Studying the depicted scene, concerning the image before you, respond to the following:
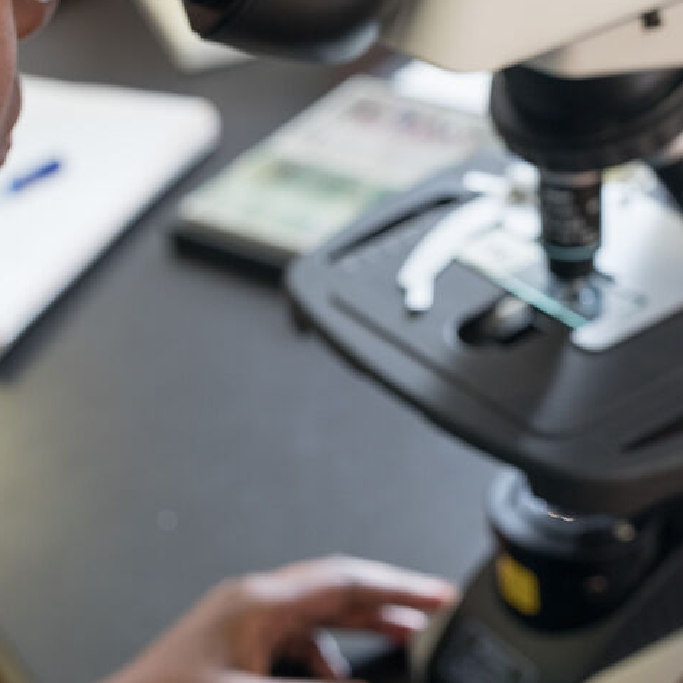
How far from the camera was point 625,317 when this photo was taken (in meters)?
0.79

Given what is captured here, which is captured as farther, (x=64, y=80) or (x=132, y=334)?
(x=64, y=80)

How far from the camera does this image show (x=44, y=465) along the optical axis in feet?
3.44

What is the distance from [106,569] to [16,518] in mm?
87

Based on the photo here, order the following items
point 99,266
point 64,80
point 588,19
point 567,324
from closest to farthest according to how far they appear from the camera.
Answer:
point 588,19 → point 567,324 → point 99,266 → point 64,80

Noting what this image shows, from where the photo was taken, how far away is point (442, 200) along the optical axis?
94 centimetres

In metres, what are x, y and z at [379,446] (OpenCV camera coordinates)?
(0.03, 0.07, 1.03)

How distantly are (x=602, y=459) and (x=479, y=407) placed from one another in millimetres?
71

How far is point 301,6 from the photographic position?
0.65 metres

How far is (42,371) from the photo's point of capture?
1.13 m

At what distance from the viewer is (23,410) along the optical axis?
3.60 ft

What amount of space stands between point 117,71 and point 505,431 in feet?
2.83

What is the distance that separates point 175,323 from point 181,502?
8.2 inches

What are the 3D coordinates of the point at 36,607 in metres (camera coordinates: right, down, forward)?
(-0.20, 0.17, 0.94)

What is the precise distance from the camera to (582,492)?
697 mm

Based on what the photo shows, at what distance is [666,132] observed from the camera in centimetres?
72

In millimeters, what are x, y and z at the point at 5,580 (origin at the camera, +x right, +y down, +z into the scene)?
(-223, 159, 956)

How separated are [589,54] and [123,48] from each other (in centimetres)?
92

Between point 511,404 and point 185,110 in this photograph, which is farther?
point 185,110

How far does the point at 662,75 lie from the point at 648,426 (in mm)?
174

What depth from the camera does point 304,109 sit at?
1383mm

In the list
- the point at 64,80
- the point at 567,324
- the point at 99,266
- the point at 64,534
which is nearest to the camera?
the point at 567,324

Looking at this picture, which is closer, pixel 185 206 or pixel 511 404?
pixel 511 404
